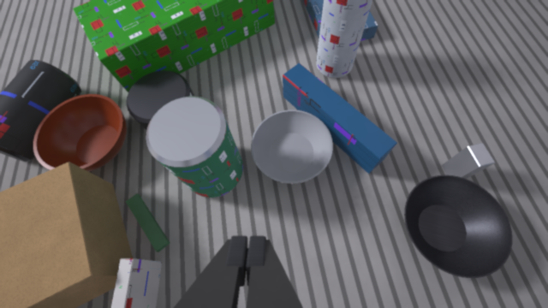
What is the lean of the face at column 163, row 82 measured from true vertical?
90 degrees

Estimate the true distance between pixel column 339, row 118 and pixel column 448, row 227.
0.168 m

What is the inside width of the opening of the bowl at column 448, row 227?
0.099 m

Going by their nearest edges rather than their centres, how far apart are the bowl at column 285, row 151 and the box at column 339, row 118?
0.004 m

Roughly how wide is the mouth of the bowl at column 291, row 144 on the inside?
0.092 m

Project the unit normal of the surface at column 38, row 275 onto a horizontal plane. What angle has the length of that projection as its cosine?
90 degrees

